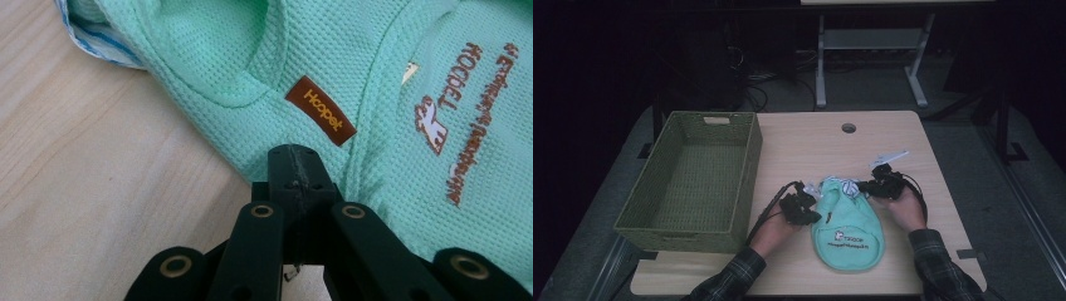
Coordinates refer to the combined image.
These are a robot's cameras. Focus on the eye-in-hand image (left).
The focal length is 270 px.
Input: Distance of the brown label located at (321, 109) from the lens?
Output: Around 97mm
Input: Tell me how far into the scene the green fabric located at (389, 76) sits, measured from the camera.
Output: Around 104mm
Input: Depth of the spot at pixel (132, 215) from the viewer?
Output: Around 105mm
Input: is the spot at pixel (453, 209) nearer to camera compared to the spot at pixel (435, 64)
Output: Yep
Input: How far apart, point to point, are the spot at pixel (132, 215) and the spot at pixel (36, 86)?
Output: Around 71mm
